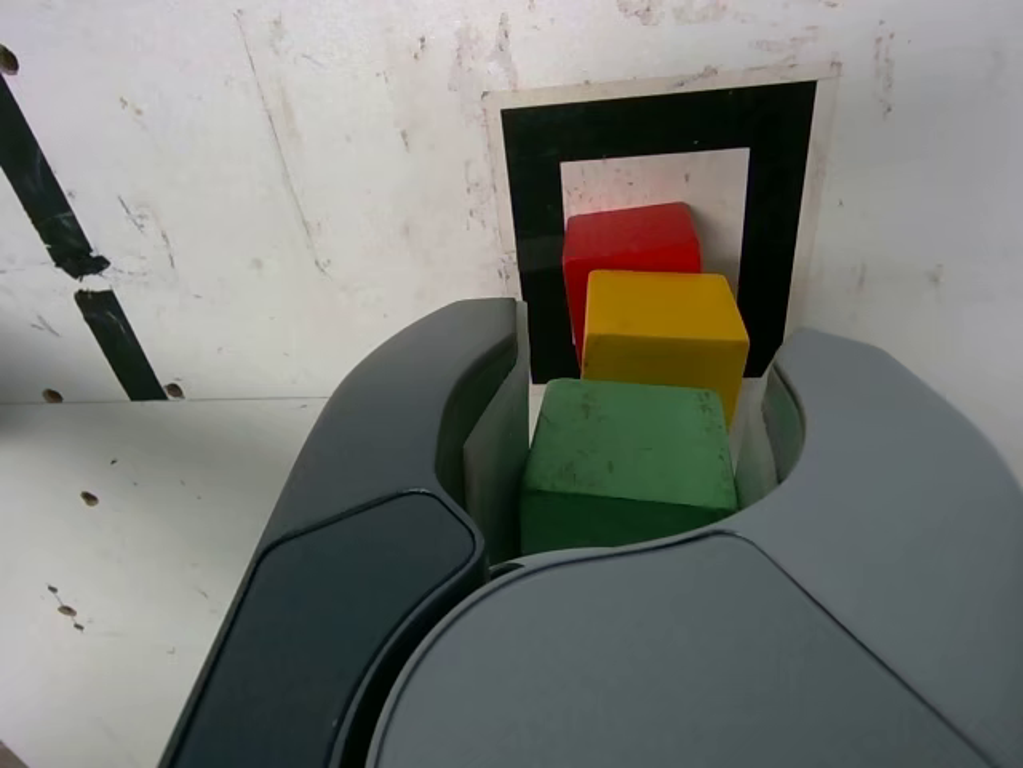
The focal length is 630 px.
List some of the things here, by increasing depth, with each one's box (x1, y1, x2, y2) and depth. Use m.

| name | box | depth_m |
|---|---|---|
| yellow cube | [582, 270, 750, 424] | 0.153 |
| red cube | [563, 203, 702, 358] | 0.191 |

